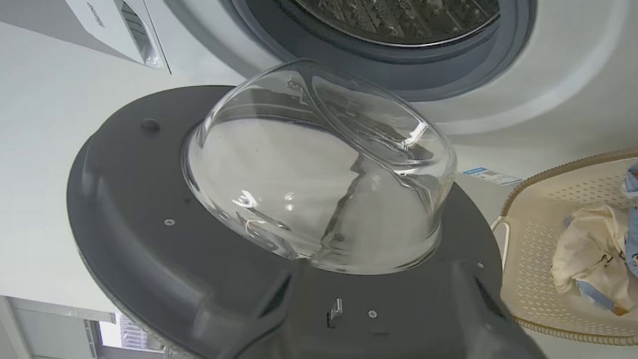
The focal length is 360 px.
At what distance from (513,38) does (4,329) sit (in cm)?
449.7

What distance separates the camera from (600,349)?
1.426 ft

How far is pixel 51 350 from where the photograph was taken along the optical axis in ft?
11.613

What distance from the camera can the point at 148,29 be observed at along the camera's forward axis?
18.28 inches

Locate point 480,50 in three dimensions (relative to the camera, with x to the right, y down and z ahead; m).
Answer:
(0.175, -0.141, 0.377)

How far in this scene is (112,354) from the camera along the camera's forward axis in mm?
3581

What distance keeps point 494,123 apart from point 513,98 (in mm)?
61

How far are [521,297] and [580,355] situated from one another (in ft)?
0.431

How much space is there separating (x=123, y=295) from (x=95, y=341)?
161.48 inches

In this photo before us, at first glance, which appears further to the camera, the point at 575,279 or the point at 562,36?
the point at 575,279

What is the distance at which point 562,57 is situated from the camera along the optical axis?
1.027ft

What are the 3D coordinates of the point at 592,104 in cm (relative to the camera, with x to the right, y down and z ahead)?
(29.5, -8.4, 35.2)

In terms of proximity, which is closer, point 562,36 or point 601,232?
point 562,36

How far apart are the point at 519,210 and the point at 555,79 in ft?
0.779

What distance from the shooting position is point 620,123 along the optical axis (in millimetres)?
372

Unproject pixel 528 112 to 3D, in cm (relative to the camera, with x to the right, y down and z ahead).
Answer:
(25.5, -8.4, 41.1)

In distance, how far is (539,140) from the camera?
470 mm

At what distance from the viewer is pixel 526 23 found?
0.964 feet

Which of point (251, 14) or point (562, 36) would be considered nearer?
point (562, 36)

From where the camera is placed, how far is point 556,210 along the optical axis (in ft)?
1.668

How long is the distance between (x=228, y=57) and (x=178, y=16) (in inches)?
2.72
